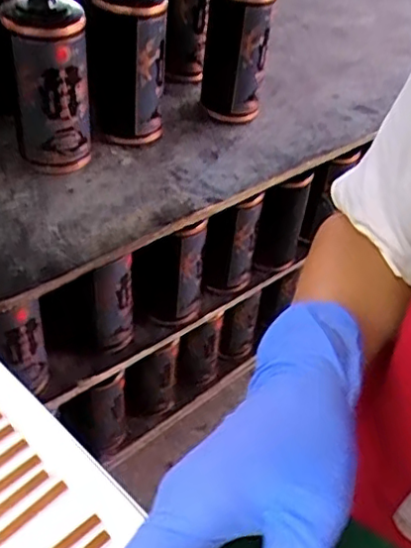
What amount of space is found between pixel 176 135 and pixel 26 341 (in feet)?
0.998

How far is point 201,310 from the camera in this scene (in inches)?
32.97

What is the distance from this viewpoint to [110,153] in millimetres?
717

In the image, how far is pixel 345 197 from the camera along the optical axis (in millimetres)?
374

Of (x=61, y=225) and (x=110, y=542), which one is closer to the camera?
(x=110, y=542)

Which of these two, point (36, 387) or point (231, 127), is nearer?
point (36, 387)

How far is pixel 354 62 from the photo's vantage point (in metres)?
0.980

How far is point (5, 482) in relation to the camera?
0.341m

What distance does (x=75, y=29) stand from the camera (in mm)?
649

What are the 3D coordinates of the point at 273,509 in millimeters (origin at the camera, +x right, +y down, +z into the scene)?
(23, 81, 212)

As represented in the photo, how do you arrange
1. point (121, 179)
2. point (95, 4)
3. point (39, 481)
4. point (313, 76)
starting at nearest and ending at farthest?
point (39, 481)
point (95, 4)
point (121, 179)
point (313, 76)

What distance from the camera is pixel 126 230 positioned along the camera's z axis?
636 mm

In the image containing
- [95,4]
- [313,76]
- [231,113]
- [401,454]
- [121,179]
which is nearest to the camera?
[401,454]

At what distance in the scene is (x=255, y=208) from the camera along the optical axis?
0.787 m

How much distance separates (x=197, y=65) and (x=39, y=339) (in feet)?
1.390

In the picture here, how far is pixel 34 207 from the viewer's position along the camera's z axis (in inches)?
25.57

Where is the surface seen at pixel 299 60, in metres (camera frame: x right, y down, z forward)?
(0.145, -0.329, 0.957)

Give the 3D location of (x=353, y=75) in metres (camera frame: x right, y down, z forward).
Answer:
(0.228, -0.306, 0.951)

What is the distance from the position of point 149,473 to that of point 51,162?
1.742 feet

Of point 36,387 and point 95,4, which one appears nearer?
point 95,4

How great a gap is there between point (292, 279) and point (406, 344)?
28.64 inches

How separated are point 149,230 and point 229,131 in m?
0.226

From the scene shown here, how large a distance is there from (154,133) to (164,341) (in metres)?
0.266
